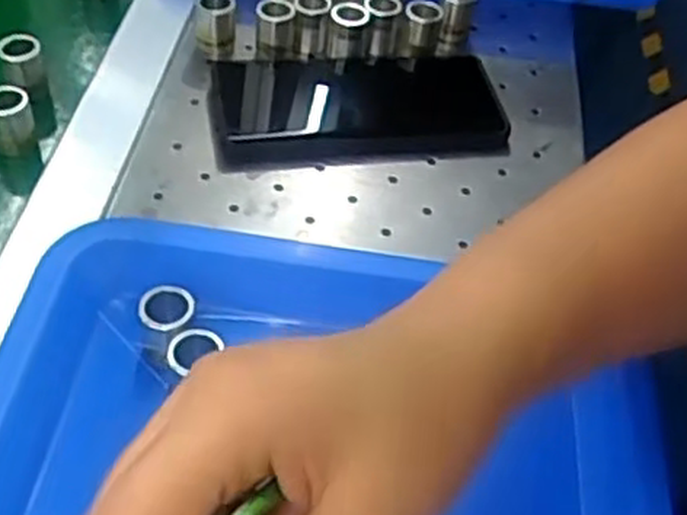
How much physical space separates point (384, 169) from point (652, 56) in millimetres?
1531

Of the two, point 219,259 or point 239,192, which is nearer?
point 219,259

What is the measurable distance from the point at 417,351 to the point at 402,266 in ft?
0.566

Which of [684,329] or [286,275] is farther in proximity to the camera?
[286,275]

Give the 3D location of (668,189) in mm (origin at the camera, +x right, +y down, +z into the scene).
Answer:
(116, -24, 316)

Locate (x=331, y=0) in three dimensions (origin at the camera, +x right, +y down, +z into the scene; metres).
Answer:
(-0.007, -0.153, 0.525)

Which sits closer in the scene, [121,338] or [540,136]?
[121,338]

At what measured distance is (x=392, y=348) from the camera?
21.7 centimetres

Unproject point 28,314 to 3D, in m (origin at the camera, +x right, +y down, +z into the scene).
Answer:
(-0.133, 0.024, 0.369)

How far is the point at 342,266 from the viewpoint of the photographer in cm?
38.8

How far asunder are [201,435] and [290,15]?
1.247 feet

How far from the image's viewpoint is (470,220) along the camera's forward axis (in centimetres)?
45.9

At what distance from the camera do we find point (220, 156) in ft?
1.544

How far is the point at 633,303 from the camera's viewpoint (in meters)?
0.308

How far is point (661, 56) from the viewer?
1851 millimetres

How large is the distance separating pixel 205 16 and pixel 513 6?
0.214m

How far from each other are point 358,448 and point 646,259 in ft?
0.519

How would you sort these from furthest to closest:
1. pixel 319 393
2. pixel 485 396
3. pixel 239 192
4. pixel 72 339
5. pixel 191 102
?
1. pixel 191 102
2. pixel 239 192
3. pixel 72 339
4. pixel 485 396
5. pixel 319 393

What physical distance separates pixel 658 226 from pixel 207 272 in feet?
0.609

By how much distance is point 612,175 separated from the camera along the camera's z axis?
0.320 m

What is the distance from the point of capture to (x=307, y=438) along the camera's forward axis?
0.635 feet

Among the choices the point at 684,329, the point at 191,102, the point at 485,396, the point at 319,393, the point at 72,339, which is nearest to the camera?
the point at 319,393

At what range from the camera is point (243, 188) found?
457 millimetres
